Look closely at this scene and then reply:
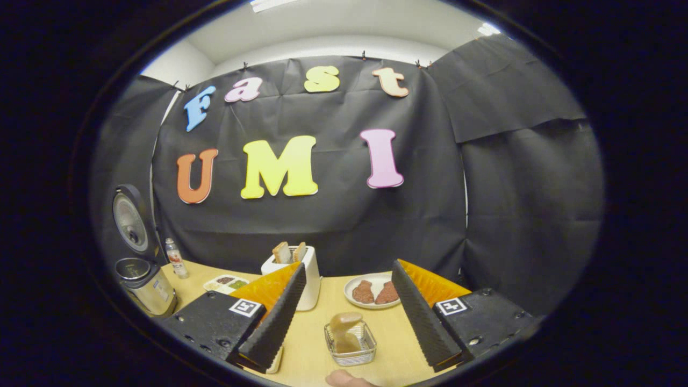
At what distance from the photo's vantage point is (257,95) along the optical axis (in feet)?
2.33

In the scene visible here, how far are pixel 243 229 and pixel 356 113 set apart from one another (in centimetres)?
81.0

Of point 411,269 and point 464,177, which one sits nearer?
point 411,269

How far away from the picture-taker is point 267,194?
27.54 inches

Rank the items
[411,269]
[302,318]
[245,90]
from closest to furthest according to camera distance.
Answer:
[411,269] < [302,318] < [245,90]

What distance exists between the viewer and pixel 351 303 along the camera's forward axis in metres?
0.42

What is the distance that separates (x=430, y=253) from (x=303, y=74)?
1315mm

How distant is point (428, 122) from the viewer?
76.4 cm

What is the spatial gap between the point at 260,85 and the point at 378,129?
2.483ft

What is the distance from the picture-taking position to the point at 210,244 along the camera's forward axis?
2.041 feet

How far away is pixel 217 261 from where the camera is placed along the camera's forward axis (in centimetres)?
62.0

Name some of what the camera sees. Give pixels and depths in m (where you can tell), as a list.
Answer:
- cooker (142, 279)
- holder (350, 344)
- toaster (298, 274)
- small bottle (174, 258)
- small divided tray (226, 283): 0.456 m

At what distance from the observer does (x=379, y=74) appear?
77.7 centimetres

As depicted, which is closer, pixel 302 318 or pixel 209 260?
pixel 302 318

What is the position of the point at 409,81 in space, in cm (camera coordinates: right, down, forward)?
(39.1, -80.4, 78.3)

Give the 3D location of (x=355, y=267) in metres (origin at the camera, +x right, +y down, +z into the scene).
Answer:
(0.044, 0.355, 0.713)

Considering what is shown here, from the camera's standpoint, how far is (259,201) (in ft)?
2.27

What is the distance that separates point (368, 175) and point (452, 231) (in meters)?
0.53
